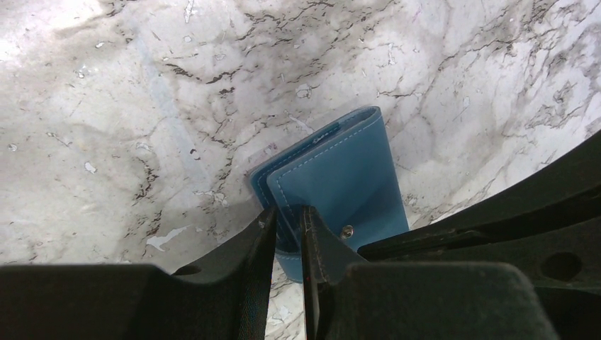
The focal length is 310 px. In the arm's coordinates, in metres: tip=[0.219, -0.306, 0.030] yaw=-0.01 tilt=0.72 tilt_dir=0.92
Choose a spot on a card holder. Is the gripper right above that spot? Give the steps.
Card holder: pixel (340, 180)
Where the gripper would land: (288, 212)
Gap right in the image ≈ 0.028 m
Gap up in the image ≈ 0.012 m
Image right, in the arm's axes = (cos(yaw), sin(yaw)) = (cos(-0.01), sin(-0.01)) = (1.000, -0.010)
Image up, in the arm's axes = (-sin(yaw), cos(yaw)) = (0.010, 1.000)
Move = gap right × image right + gap up × image up = 0.028 × (1.000, -0.010) + 0.012 × (0.010, 1.000) = (0.028, 0.012) m
Goal = tip + move = (0.219, -0.306) + (0.028, 0.012) = (0.247, -0.294) m
Distance to move = √(0.028² + 0.012²) = 0.030 m
Lined up (within 0.02 m)? 0.030 ≥ 0.02, so no
